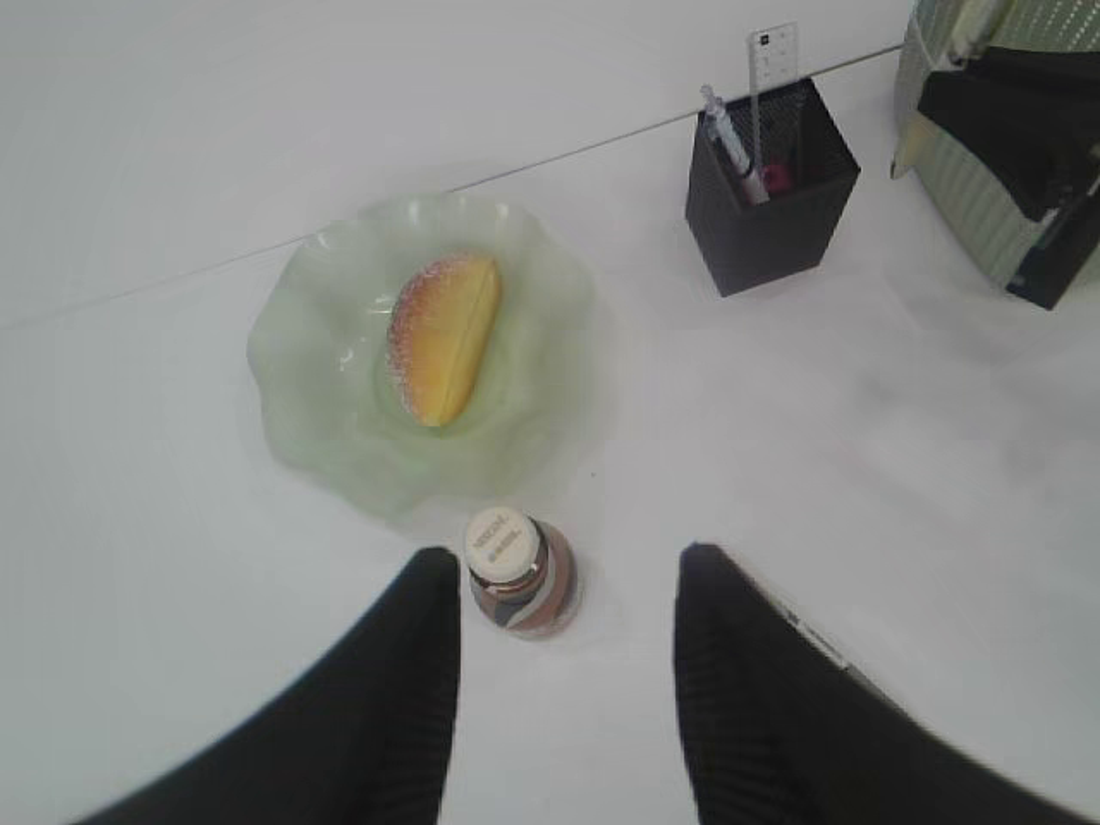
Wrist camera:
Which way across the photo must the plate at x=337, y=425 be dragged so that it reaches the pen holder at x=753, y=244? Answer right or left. Right
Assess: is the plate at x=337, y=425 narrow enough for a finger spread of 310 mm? Yes
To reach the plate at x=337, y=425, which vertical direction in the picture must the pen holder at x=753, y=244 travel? Down
